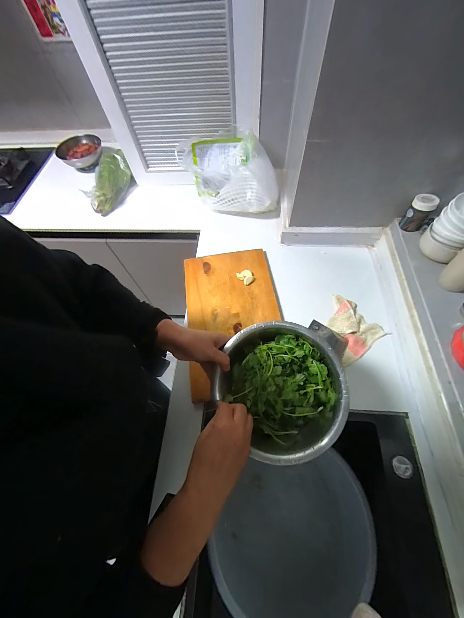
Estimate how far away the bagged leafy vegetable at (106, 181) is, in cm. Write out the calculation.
Edges: (123, 155), (93, 210)
True span ≈ 23.1 cm
Apparent span = √((123 - 93)² + (210 - 155)²) = 63 px
Focal length ≈ 240 px
Distance = focal length · true span / apparent span = 240 · 23.1 / 63 = 88.0 cm
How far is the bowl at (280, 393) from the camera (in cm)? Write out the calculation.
Edges: (280, 321), (280, 465)
True span ≈ 25.2 cm
Apparent span = 465 - 321 = 144 px
Distance = focal length · true span / apparent span = 240 · 25.2 / 144 = 42.0 cm
